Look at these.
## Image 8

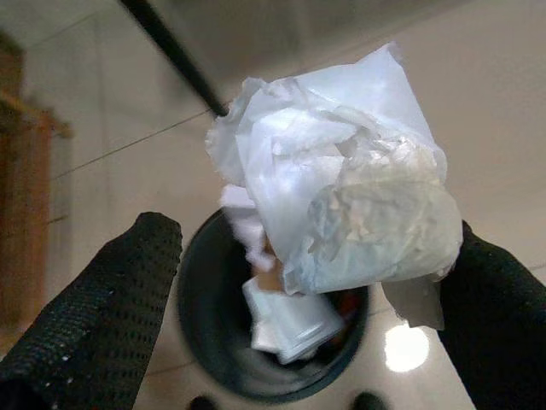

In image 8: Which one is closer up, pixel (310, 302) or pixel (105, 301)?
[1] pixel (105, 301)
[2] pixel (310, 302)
1
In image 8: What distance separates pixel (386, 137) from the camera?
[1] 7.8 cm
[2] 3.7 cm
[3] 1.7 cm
1
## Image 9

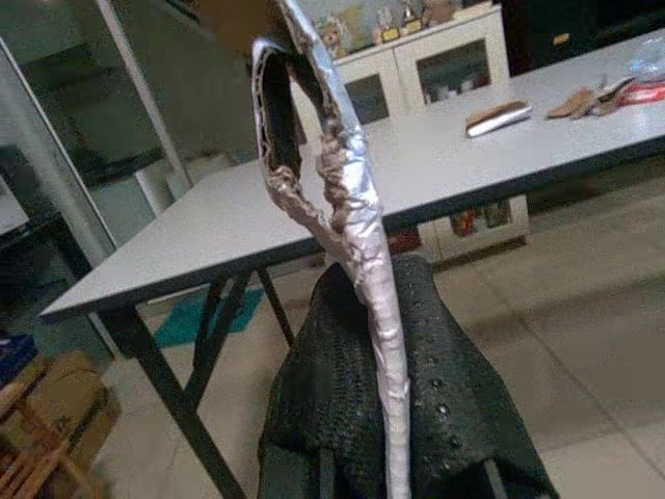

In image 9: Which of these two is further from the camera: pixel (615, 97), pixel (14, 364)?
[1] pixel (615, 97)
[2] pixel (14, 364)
2
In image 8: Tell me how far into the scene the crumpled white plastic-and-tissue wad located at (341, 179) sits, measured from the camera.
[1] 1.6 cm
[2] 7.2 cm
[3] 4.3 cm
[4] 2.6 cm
2
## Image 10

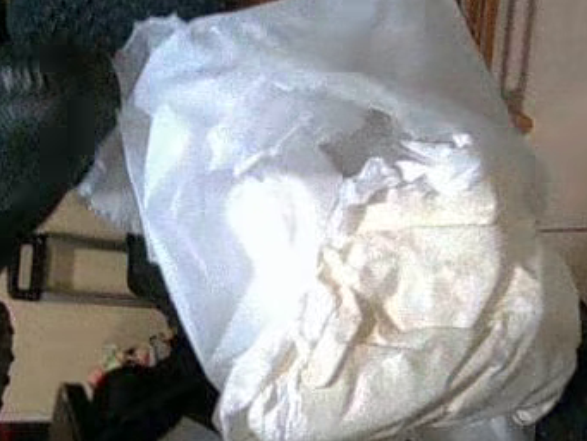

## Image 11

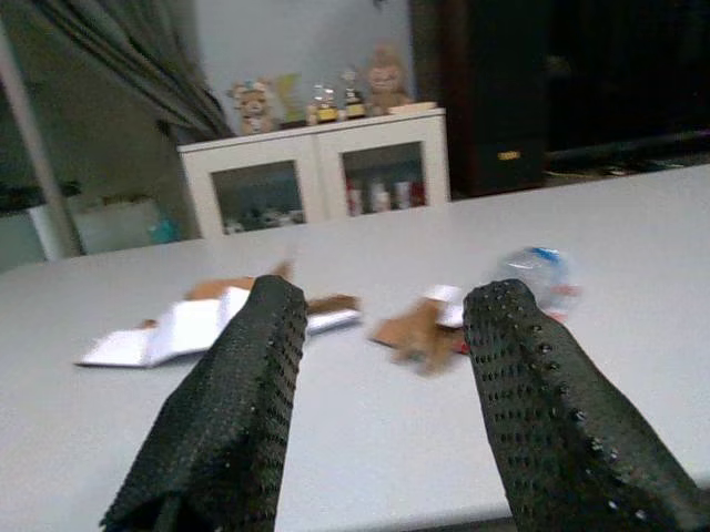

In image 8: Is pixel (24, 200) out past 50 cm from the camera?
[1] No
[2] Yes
2
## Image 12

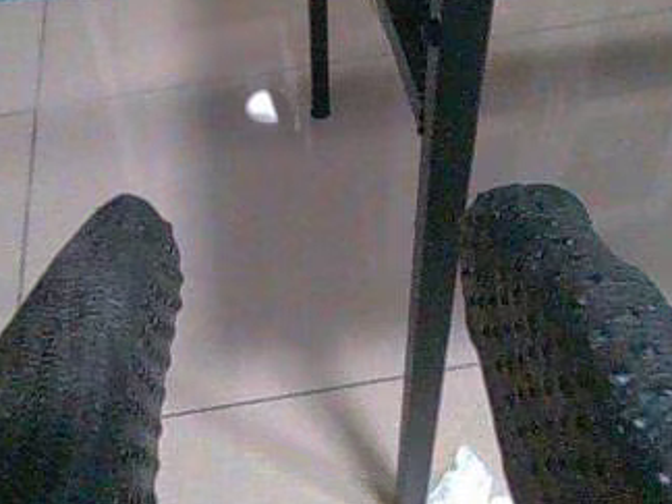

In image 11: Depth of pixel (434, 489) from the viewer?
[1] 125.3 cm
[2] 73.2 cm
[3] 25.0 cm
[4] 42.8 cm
3
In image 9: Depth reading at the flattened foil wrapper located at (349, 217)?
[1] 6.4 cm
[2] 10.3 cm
1
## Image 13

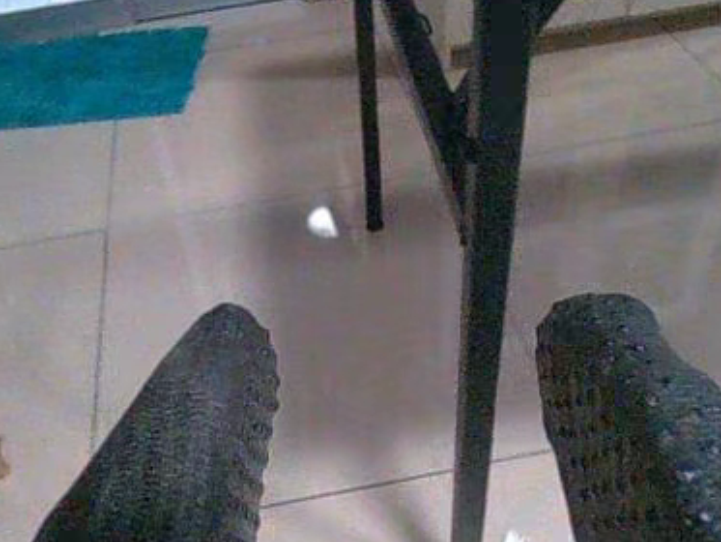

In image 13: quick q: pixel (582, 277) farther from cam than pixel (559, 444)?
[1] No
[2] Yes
2
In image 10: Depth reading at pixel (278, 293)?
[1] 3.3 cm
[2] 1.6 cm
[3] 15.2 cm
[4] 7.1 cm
4
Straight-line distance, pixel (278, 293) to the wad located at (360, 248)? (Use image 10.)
0.9 cm
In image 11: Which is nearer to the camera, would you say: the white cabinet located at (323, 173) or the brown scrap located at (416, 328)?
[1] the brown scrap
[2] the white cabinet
1
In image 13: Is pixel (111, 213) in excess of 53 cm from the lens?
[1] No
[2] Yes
2
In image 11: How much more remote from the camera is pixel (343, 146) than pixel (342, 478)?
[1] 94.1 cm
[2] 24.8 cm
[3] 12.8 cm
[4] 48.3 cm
1
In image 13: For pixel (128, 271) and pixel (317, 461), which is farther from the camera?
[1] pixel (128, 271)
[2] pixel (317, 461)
1
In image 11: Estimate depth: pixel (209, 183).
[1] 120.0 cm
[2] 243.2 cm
1
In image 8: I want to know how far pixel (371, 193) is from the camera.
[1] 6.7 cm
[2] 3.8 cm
1
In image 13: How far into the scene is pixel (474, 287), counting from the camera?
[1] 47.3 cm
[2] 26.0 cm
1
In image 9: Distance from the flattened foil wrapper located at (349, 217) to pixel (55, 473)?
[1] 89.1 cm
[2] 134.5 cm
2
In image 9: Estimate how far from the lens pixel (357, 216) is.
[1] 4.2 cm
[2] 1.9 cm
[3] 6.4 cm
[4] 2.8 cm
3
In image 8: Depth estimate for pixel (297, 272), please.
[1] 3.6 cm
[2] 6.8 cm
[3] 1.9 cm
2
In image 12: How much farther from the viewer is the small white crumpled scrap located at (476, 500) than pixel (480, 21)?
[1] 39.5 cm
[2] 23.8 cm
1
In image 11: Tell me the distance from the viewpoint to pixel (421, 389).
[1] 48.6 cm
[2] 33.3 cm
2
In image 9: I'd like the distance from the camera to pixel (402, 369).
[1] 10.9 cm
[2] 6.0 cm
2
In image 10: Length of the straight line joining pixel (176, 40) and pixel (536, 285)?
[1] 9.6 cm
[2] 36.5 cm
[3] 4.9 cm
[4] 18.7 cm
3
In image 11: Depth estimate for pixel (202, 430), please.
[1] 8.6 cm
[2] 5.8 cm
2
